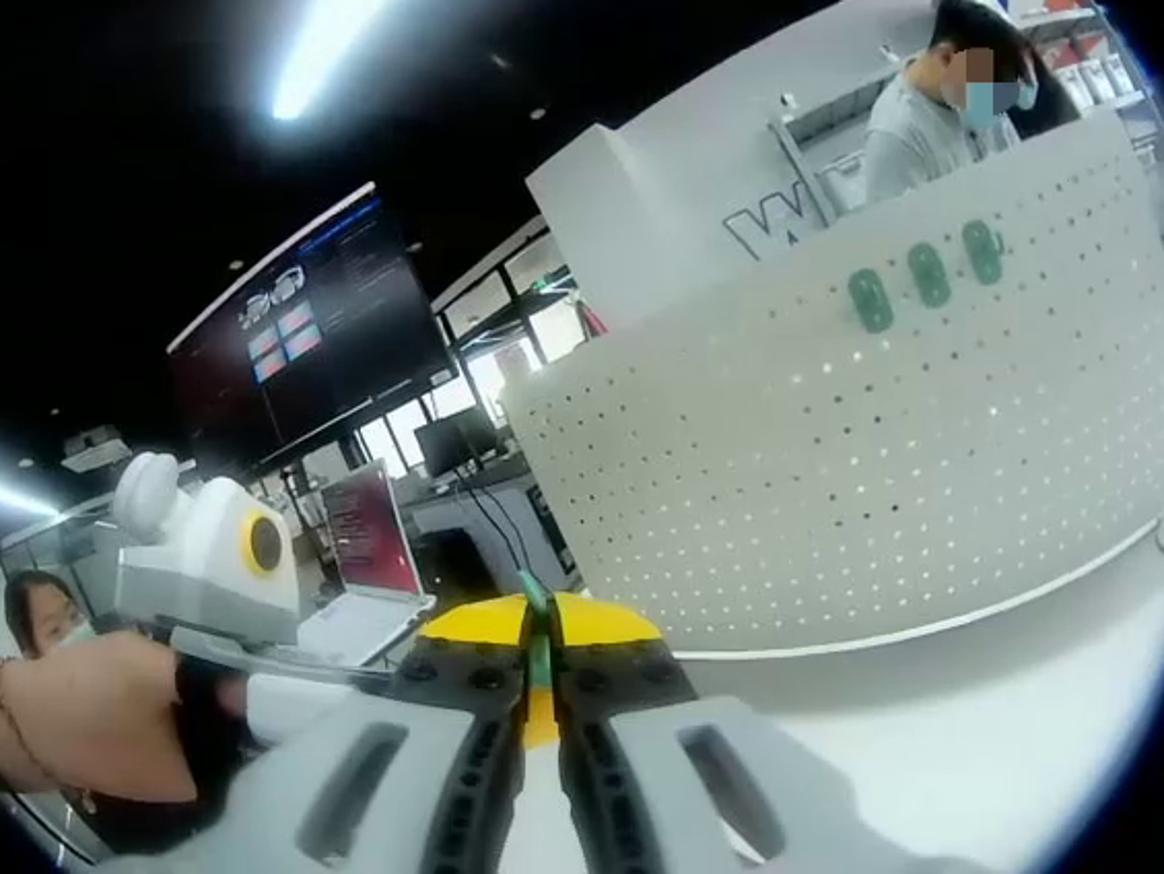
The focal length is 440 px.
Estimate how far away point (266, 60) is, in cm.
119.2
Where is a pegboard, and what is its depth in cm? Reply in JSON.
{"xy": [771, 477], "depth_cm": 31.2}
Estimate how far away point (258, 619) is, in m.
0.124
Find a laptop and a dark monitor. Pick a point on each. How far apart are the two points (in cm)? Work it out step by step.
Laptop: at (382, 604), depth ≈ 68.0 cm
Dark monitor: at (456, 440), depth ≈ 300.8 cm
Gap across the image ≈ 28.0 cm
Depth gap = 300.8 - 68.0 = 232.8 cm
Straight-line distance = √(gap across the image² + depth gap²) = √(28.0² + 232.8²) = 234.5 cm
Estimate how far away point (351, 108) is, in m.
1.795
